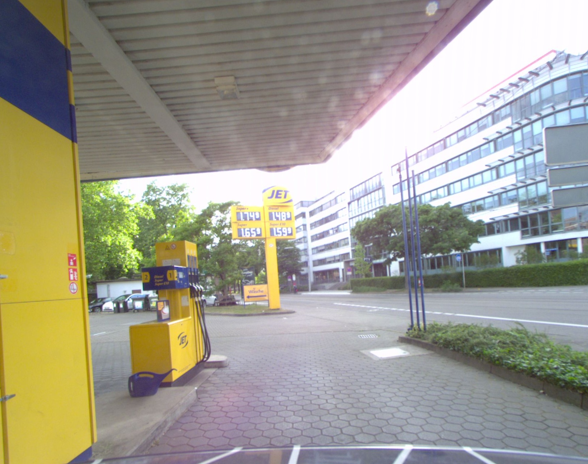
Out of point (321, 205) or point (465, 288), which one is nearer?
point (465, 288)

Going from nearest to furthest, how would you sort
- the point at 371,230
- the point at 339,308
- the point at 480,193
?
the point at 339,308 < the point at 371,230 < the point at 480,193

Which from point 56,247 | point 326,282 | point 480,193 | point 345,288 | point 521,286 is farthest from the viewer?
point 326,282

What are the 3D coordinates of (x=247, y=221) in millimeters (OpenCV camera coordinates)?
(-2820, -533, 20703)

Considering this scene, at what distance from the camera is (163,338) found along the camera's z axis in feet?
14.6

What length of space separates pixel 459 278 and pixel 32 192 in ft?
118

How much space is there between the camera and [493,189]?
38736 millimetres

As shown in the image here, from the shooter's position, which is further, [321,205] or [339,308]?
[321,205]

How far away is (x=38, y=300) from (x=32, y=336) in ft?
0.82

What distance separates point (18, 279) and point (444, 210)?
32.5 meters

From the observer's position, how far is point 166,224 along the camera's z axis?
195ft

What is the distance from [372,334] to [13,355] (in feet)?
32.3

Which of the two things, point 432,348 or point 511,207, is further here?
point 511,207

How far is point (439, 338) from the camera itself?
714cm

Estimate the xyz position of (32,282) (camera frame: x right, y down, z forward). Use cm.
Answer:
(-181, 36, 229)

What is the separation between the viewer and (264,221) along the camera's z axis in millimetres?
21148

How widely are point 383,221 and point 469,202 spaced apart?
1457 cm

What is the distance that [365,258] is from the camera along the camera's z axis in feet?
192

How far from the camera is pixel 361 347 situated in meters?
8.26

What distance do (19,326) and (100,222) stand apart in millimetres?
44670

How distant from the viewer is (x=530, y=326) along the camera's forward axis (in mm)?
10189

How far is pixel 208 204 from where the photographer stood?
27701 millimetres

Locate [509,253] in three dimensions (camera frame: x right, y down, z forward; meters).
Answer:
(24.24, 2.45, 36.85)
